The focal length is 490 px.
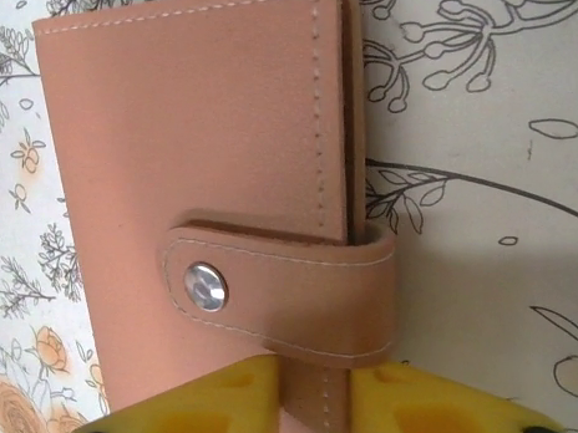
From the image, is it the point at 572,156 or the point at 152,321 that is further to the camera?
the point at 152,321

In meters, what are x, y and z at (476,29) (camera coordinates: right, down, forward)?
(0.029, -0.029, 0.073)

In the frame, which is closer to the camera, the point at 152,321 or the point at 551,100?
the point at 551,100

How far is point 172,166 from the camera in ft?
0.306

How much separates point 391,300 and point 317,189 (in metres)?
0.023

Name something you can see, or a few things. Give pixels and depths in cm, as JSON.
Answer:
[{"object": "closed card holder", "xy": [204, 131], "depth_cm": 8.6}]

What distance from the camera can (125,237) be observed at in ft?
0.357

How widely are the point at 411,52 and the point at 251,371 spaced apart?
0.196 feet

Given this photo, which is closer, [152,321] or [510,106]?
[510,106]

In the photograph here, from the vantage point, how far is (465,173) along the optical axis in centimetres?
8.0

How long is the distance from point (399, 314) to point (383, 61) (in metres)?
0.048

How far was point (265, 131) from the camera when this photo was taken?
3.14 inches

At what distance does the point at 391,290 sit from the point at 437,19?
4.5cm

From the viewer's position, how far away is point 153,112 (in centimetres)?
9.2

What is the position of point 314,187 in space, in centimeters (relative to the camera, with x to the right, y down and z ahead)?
(0.4, -0.5, 7.8)

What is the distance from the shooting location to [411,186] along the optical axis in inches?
3.38

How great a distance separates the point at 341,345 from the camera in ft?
0.267

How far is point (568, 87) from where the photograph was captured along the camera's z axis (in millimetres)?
68
